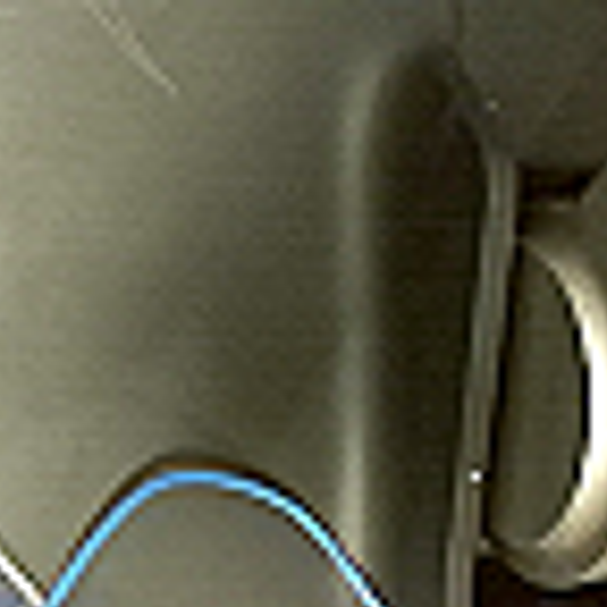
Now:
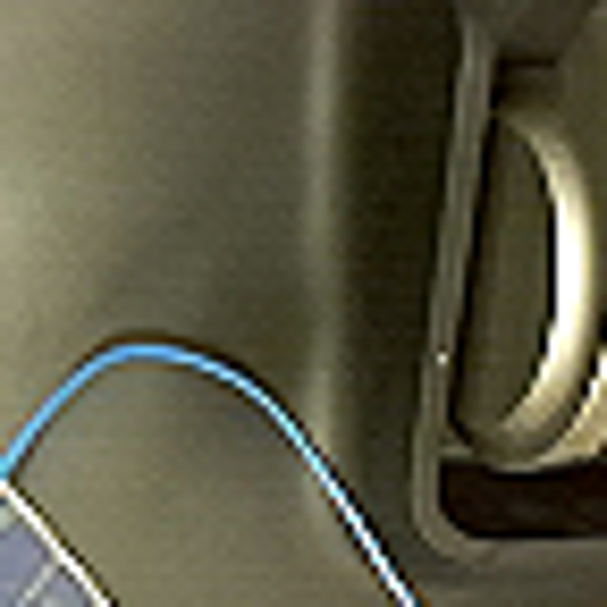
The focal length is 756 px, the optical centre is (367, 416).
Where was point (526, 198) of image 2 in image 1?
[552, 320]
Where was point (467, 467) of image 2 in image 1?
[499, 573]
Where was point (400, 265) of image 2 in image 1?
[431, 386]
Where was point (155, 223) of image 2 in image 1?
[193, 353]
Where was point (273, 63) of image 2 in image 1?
[305, 197]
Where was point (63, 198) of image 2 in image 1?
[105, 334]
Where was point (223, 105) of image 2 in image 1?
[257, 239]
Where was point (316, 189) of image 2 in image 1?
[347, 313]
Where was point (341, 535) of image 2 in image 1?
out of view
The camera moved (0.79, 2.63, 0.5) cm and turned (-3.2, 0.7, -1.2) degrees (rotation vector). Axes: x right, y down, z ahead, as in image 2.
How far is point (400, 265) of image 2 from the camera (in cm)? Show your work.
In image 1: (431, 386)
Lens distortion: small
Corrected for the turn = (431, 386) rotated by (3.2, -0.7, 1.2) degrees = (423, 345)
Disparity in y = 345 − 265 = 80 px
Pixels from centre = 345 − 416 = -71 px
Depth = (focal length × move down − pixels from centre × move ahead) ÷ disparity = (756 × 2.63 − (-71) × 0.5) ÷ 80 = (1988.28 − (-35.5)) ÷ 80 = 2023.78 ÷ 80 = 25.3 cm
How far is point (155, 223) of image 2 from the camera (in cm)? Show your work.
In image 1: (193, 353)
Lens distortion: small
Corrected for the turn = (193, 353) rotated by (3.2, -0.7, 1.2) degrees = (184, 306)
Disparity in y = 306 − 223 = 83 px
Pixels from centre = 306 − 416 = -110 px
Depth = (focal length × move down − pixels from centre × move ahead) ÷ disparity = (756 × 2.63 − (-110) × 0.5) ÷ 83 = (1988.28 − (-55)) ÷ 83 = 2043.28 ÷ 83 = 24.6 cm
